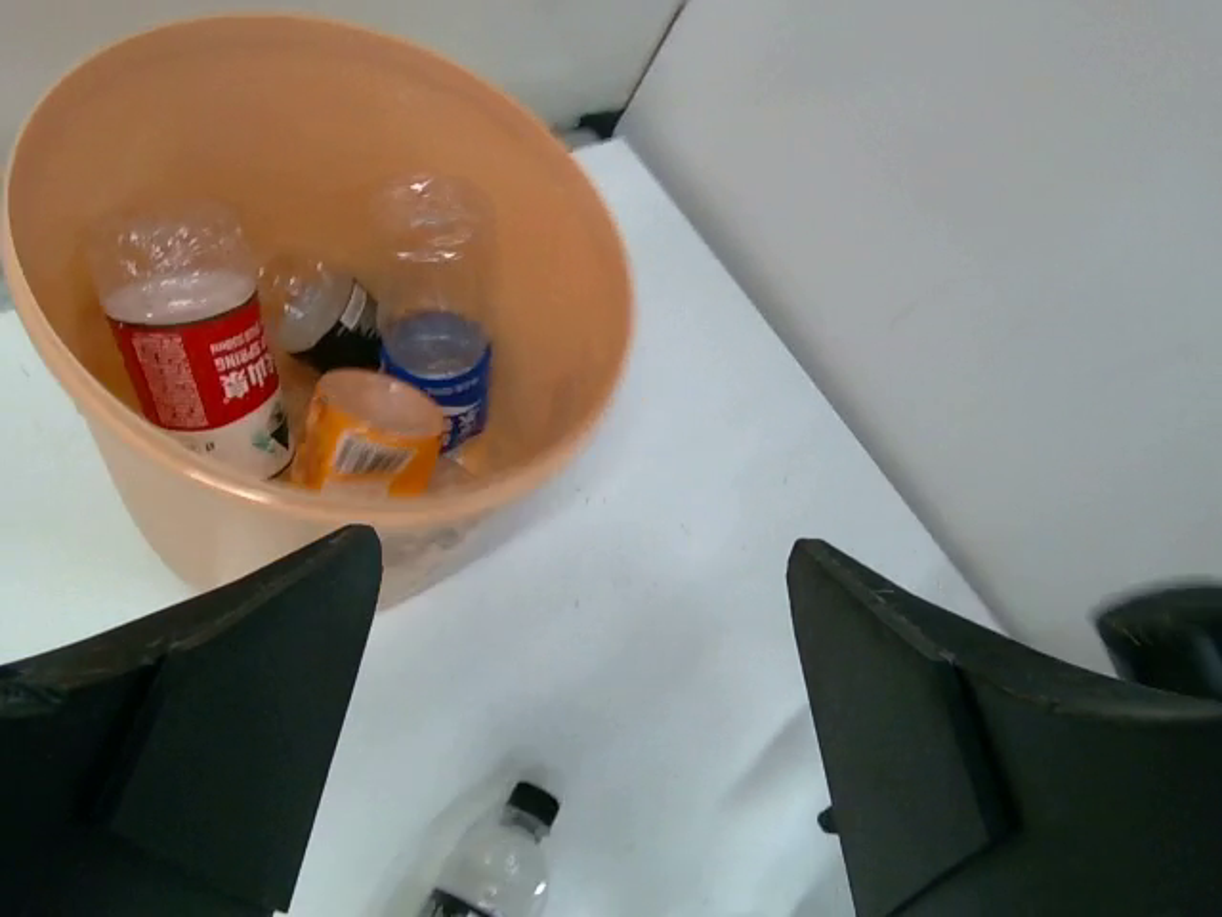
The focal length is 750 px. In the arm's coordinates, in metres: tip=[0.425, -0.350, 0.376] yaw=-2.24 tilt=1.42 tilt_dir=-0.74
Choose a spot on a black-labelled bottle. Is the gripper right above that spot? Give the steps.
Black-labelled bottle: at (493, 877)
Spot straight below the gripper: (343, 770)
Error right in the image ≈ 0.080 m
Error up in the image ≈ -0.053 m
Image right, in the arm's axes = (cos(yaw), sin(yaw)) = (cos(-2.24), sin(-2.24)) = (-0.620, -0.784)
Image up, in the arm's axes = (-sin(yaw), cos(yaw)) = (0.784, -0.620)
Move = error right * image right + error up * image up = 0.080 * (-0.620, -0.784) + (-0.053) * (0.784, -0.620) = (-0.091, -0.030) m
Goal = tip + move = (0.425, -0.350) + (-0.091, -0.030) = (0.334, -0.380) m
Distance to move = sqrt((-0.091)^2 + (-0.030)^2) = 0.096 m
Lined up (within 0.02 m)? 0.096 >= 0.02, so no
